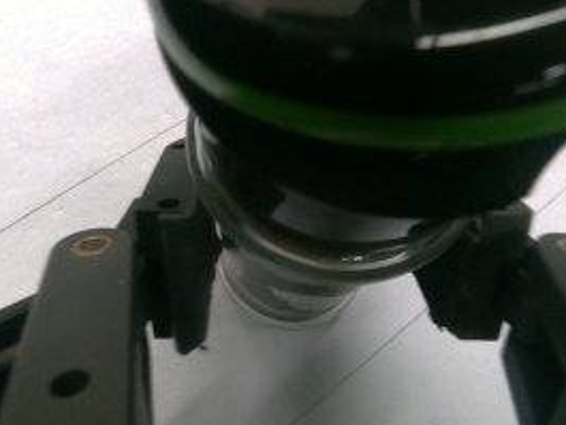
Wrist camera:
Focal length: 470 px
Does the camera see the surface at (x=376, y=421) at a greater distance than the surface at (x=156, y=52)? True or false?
False

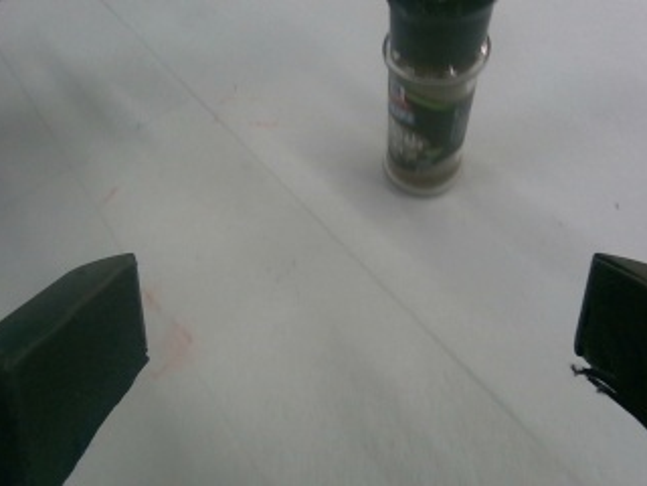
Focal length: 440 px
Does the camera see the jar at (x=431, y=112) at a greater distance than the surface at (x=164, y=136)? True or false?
False

